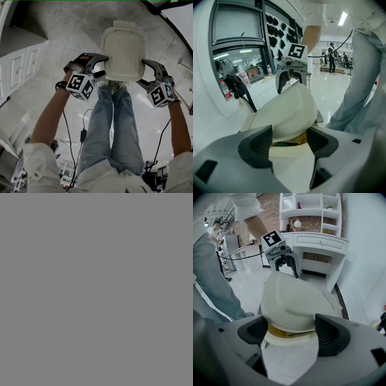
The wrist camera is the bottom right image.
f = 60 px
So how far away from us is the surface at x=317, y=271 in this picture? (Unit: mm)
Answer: About 1219 millimetres from the camera.
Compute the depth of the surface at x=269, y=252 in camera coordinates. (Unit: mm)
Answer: About 196 millimetres from the camera.
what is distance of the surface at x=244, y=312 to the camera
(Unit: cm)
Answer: Close to 41.6 centimetres.
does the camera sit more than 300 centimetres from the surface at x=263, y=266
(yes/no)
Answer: no
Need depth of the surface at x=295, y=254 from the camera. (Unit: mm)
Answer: Roughly 208 millimetres.
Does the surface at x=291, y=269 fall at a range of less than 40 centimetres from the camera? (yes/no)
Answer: no
